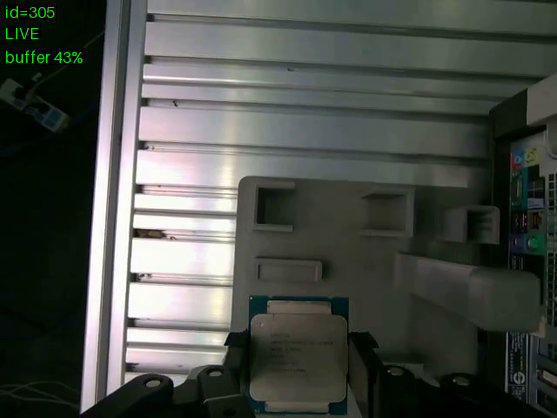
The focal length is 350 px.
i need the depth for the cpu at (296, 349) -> 14 cm
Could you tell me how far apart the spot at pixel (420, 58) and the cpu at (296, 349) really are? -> 29 cm
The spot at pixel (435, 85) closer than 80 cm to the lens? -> Yes
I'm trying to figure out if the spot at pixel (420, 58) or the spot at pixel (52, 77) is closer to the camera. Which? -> The spot at pixel (420, 58)
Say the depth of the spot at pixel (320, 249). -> 30 cm
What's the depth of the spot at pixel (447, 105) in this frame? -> 32 cm
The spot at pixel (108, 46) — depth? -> 31 cm
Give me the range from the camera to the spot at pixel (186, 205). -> 31 cm
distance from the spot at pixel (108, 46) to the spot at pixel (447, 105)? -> 32 cm
